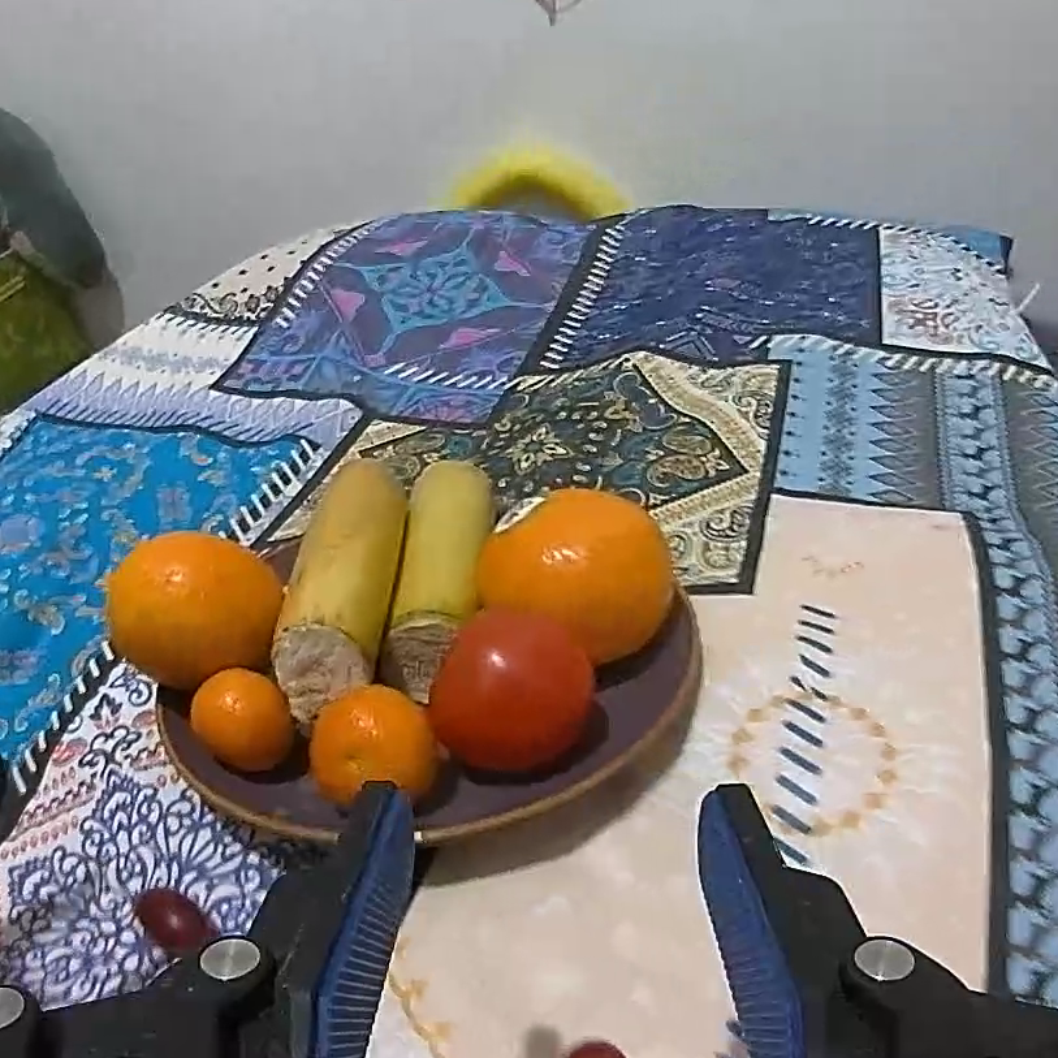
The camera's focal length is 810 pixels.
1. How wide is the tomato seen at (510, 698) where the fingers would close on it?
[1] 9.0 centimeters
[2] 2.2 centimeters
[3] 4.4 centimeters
3
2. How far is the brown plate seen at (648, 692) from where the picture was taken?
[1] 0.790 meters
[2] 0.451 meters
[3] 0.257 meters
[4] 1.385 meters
3
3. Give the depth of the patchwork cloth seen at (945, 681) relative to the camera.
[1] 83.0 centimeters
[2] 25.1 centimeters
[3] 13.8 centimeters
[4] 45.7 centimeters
2
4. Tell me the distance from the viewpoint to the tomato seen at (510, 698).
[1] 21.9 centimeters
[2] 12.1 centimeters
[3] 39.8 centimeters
1
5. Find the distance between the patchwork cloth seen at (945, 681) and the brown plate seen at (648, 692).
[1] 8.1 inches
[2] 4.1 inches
2
